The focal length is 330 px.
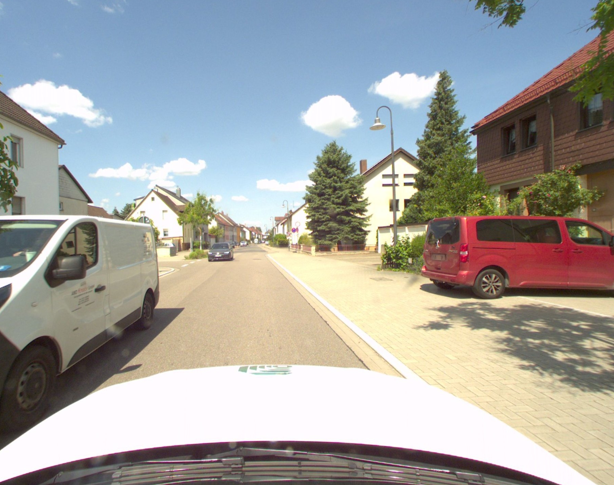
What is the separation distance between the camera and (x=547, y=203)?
39.5 ft

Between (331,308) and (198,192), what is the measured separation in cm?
2977

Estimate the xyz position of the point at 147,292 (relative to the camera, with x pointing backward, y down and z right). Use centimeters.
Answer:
(-559, 88, -286)

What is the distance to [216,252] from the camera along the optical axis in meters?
25.5

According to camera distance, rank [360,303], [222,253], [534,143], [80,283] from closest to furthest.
[80,283] < [360,303] < [534,143] < [222,253]

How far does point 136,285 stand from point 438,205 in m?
13.0

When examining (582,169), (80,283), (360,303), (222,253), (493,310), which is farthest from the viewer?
(222,253)

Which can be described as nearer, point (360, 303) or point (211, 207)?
point (360, 303)

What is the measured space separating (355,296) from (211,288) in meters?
4.67

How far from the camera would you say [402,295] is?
29.0ft

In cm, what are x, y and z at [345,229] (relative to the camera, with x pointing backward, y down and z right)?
(-3132, -123, 337)

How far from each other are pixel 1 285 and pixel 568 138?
14.8m

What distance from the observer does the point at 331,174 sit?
31.7m

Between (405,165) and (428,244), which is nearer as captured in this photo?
(428,244)

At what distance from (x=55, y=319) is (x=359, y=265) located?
16.2m

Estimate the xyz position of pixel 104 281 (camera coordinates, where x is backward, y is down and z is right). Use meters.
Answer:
(-3.91, 0.49, -2.60)

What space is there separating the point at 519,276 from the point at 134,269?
8.08 meters

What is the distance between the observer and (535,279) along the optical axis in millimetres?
8209

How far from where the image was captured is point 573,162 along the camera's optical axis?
38.4 ft

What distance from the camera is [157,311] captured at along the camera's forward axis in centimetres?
620

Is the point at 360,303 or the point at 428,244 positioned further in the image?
the point at 428,244

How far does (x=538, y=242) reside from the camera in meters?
8.25

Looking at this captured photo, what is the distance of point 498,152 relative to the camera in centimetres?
1479
